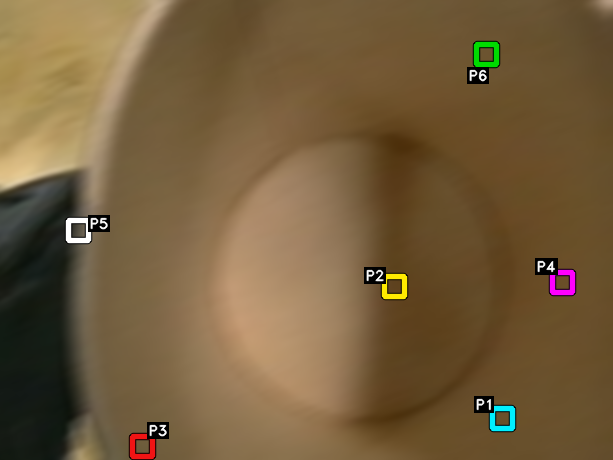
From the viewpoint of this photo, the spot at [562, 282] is 11.9 centimeters away.
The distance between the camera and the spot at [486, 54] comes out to 10.4 centimeters.
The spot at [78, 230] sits 8.7 centimeters from the camera.
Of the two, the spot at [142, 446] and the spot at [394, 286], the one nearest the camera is the spot at [142, 446].
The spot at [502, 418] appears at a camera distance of 12.4 centimeters.
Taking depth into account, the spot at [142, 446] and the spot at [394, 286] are 7.3 centimeters apart.
